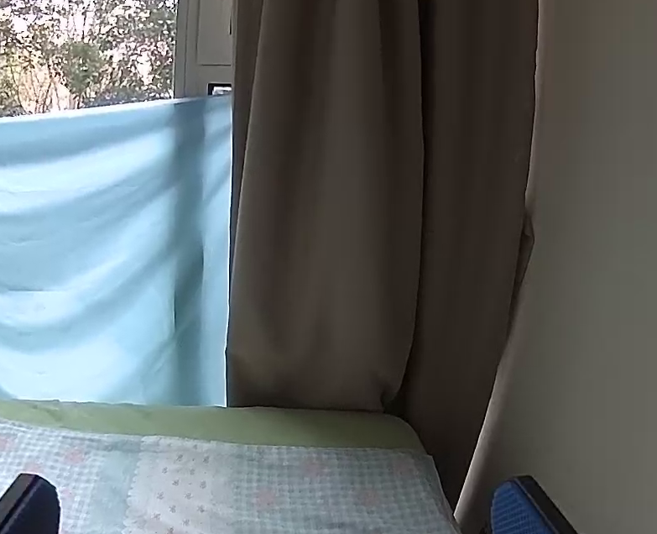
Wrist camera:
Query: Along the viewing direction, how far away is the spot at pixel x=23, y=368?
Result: 45.6 in
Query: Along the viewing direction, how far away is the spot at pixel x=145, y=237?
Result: 44.3 in
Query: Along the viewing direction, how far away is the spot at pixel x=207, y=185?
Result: 43.9 in
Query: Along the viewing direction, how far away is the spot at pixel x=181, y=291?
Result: 46.6 in
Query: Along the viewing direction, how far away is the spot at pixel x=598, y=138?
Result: 28.2 in
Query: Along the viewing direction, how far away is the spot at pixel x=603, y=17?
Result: 26.1 in
